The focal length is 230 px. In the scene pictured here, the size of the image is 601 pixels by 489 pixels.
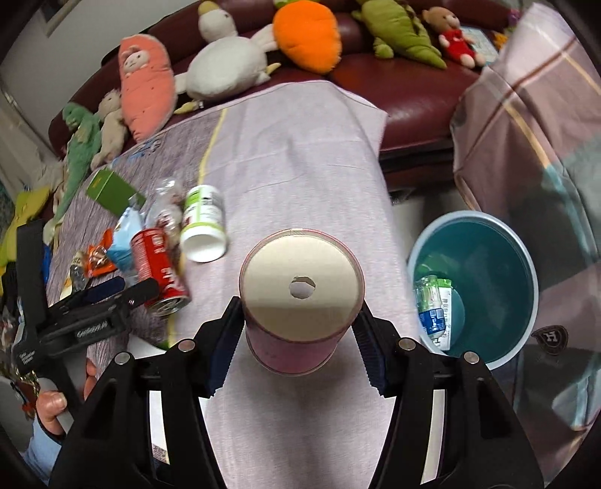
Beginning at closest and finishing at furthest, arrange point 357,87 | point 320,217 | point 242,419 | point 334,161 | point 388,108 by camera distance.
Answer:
point 242,419 → point 320,217 → point 334,161 → point 388,108 → point 357,87

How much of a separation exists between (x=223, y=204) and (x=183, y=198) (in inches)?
2.40

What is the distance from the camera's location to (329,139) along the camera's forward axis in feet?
1.05

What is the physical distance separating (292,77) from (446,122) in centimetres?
50.5

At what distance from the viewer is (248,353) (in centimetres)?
20.8

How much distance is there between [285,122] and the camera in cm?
36.9

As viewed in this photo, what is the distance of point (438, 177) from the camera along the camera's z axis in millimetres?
635

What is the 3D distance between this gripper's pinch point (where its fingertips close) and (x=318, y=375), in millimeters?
102

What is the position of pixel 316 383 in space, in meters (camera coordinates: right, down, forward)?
(0.018, 0.127, 0.182)

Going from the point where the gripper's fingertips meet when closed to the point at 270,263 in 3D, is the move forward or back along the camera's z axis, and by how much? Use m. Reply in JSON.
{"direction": "back", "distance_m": 0.030}

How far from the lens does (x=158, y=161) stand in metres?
0.43

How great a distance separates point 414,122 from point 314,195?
1.326ft

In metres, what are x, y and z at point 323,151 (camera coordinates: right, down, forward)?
(0.039, -0.132, 0.311)

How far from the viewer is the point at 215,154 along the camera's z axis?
0.37 metres

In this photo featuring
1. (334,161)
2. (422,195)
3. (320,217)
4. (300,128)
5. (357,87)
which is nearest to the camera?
(320,217)

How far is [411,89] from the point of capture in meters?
0.48

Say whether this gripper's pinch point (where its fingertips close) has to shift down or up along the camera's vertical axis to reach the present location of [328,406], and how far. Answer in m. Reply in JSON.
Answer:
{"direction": "down", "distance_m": 0.110}

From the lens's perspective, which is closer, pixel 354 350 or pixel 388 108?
pixel 354 350

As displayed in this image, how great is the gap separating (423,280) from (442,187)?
555mm

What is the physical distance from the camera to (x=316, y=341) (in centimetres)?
8.4

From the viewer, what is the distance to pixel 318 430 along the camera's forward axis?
15.9cm

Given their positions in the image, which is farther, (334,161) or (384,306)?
(334,161)

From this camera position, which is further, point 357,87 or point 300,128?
point 357,87

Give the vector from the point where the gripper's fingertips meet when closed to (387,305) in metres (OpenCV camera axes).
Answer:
(0.084, 0.022, 0.072)

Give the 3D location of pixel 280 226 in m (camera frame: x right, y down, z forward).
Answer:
(-0.019, -0.019, 0.269)

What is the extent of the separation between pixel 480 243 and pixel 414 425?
15.47 inches

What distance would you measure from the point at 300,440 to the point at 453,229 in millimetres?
346
